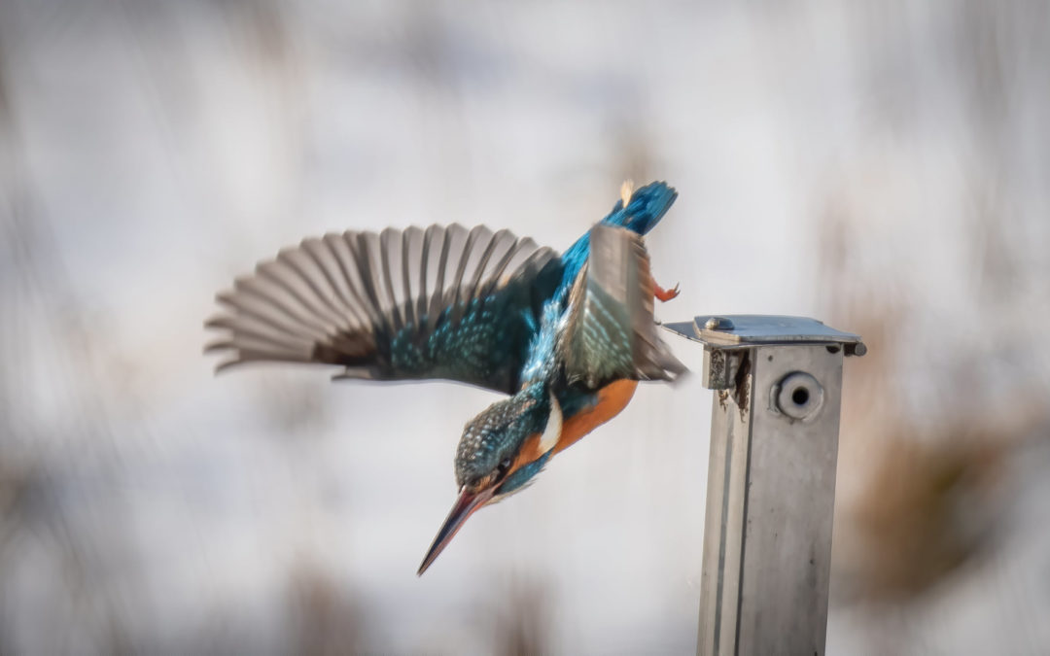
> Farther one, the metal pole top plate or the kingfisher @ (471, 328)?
the kingfisher
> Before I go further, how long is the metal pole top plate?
6.2 centimeters
